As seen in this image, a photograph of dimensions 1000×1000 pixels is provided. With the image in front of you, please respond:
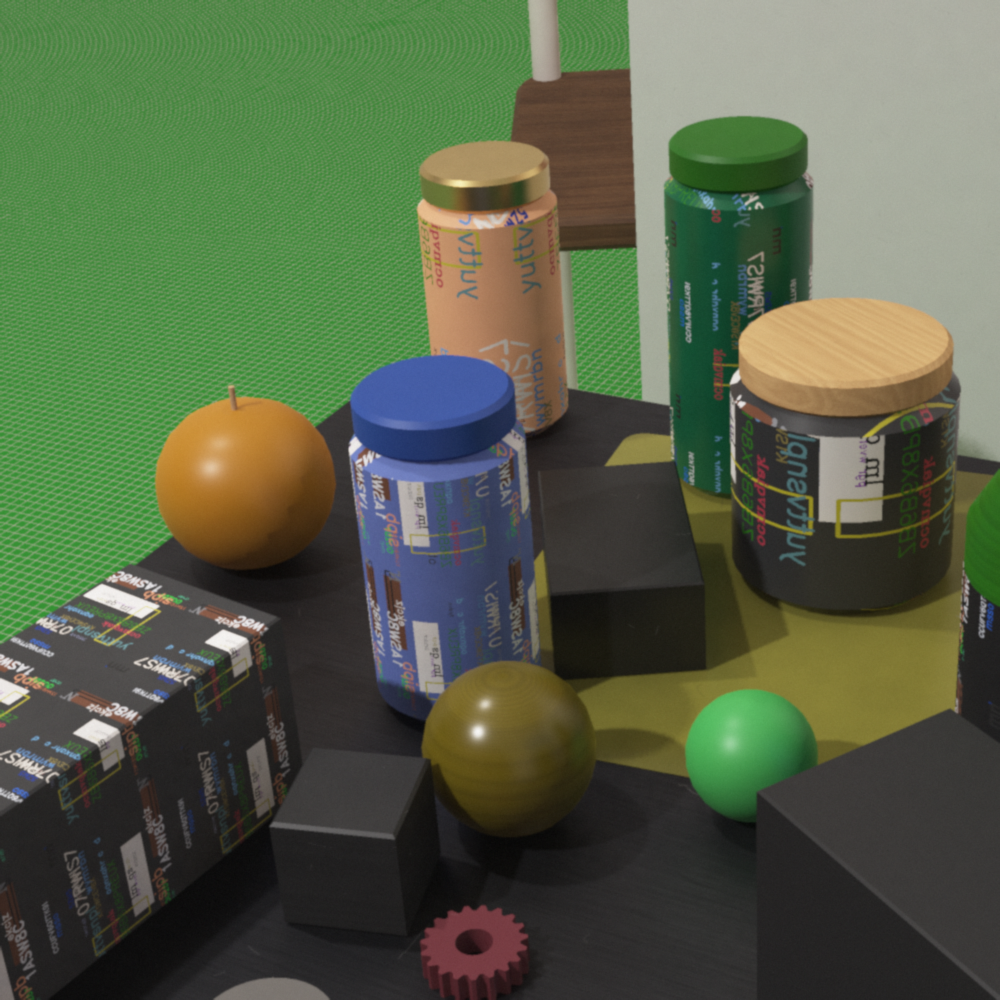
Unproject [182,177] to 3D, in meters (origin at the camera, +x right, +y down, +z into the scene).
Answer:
(-0.525, -0.534, 3.103)

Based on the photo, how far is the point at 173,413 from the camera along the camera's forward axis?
7.590 ft

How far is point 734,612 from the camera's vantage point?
2.376ft

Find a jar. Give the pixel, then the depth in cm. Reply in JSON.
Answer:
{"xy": [728, 269], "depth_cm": 74.5}

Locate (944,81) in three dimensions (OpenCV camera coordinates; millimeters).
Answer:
(252, -237, 1062)

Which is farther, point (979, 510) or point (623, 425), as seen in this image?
point (623, 425)

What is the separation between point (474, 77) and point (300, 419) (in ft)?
9.285

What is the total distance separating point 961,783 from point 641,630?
210 millimetres

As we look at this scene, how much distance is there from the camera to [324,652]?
0.720 meters

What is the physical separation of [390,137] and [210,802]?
2.708 meters

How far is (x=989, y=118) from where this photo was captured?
105.9cm

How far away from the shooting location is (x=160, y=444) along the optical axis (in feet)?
7.352

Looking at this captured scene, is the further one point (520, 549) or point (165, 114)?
point (165, 114)

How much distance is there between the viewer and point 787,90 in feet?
3.642

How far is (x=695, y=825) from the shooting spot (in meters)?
0.614

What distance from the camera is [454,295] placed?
828 millimetres

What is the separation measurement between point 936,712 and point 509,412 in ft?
0.608

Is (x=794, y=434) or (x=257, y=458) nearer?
(x=794, y=434)
